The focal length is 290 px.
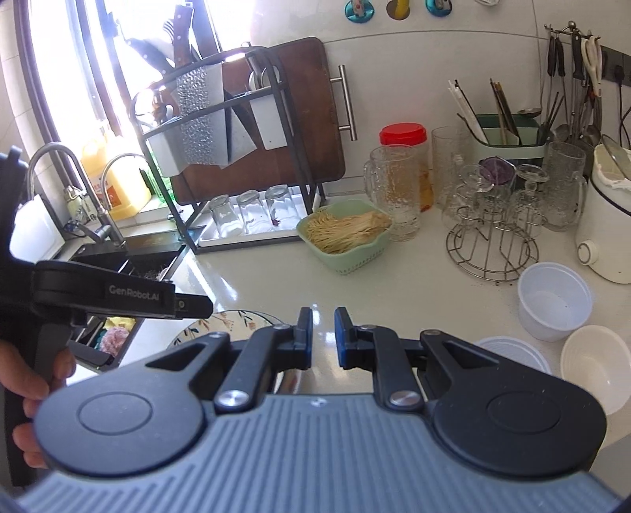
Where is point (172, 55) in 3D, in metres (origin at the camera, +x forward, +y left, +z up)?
(0.378, 0.253, 0.318)

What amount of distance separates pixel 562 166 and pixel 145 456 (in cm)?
57.2

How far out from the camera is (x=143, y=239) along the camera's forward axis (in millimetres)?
752

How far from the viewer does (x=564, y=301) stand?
0.307m

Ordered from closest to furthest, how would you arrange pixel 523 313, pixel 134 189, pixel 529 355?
pixel 529 355 → pixel 523 313 → pixel 134 189

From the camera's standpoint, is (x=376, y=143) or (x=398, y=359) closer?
(x=398, y=359)

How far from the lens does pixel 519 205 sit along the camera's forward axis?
386 mm

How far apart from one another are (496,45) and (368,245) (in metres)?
0.485

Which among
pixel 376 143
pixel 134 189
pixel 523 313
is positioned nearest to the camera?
pixel 523 313

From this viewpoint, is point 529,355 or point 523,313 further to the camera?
point 523,313

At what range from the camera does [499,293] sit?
14.15 inches

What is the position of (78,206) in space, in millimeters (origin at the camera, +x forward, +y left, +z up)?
(882, 987, 145)

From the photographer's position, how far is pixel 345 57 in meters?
0.481

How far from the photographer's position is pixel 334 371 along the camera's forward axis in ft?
1.090

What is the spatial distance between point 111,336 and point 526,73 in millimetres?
1024

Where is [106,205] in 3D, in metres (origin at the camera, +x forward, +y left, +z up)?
(0.559, 0.510, 0.087)

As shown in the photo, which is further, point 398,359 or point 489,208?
point 489,208

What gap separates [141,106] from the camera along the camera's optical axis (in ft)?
1.471

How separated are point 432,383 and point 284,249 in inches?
19.47

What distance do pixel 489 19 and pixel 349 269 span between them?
563mm

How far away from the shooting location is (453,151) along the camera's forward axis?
1.534 ft

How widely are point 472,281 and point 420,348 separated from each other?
363mm

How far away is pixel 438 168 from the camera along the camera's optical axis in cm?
50.8
